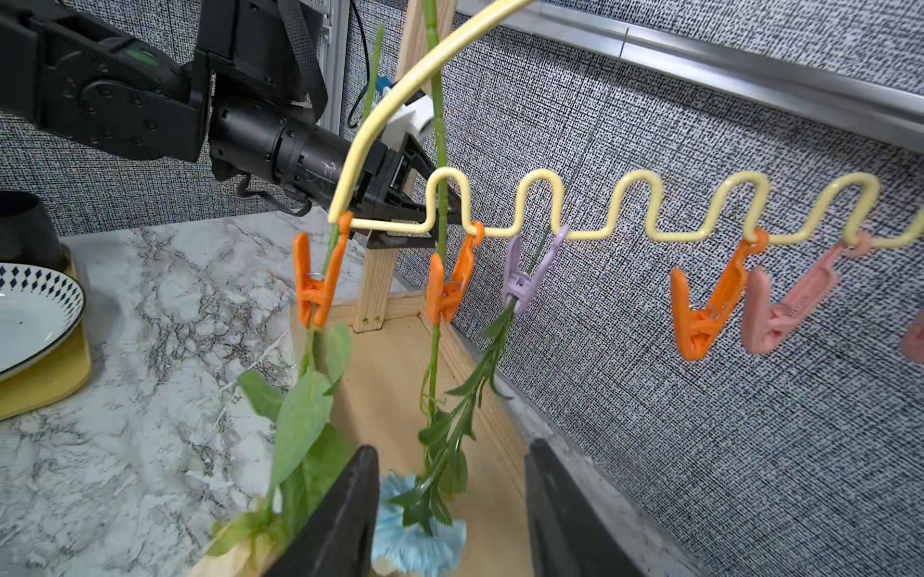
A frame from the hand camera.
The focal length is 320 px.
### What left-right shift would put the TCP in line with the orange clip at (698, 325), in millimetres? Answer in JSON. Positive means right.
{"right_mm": 139}

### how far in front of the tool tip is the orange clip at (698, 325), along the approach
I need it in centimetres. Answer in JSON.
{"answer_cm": 9.3}

